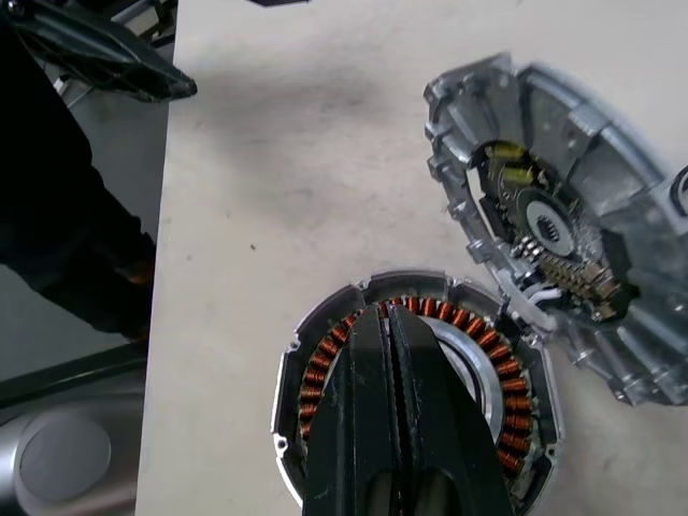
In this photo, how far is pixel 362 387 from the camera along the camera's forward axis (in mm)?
70

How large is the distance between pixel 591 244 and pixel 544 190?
15mm

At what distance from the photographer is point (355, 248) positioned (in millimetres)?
197

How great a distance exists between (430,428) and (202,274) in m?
0.164

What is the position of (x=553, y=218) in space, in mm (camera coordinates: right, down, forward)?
(49, -9, 97)

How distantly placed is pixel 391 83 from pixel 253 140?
0.300 feet

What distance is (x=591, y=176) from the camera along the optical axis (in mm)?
71

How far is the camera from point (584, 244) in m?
0.091

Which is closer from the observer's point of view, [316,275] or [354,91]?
[316,275]

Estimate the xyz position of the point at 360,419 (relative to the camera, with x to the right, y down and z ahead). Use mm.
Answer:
(3, 25, 65)

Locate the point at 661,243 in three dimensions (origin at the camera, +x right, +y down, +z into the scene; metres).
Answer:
(0.050, -0.002, 0.066)

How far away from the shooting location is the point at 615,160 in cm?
6.4

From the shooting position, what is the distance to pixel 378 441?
0.061m

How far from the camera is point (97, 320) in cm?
91.6

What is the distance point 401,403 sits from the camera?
7.1 cm

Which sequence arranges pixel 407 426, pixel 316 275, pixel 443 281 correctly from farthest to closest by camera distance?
pixel 316 275 > pixel 443 281 > pixel 407 426

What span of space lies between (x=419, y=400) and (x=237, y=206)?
0.179 m

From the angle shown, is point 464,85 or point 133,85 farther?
point 133,85

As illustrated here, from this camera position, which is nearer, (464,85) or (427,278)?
(464,85)

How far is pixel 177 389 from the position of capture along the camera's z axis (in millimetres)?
174

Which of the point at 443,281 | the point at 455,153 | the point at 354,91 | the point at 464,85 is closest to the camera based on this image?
the point at 464,85

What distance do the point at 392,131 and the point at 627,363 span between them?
172mm
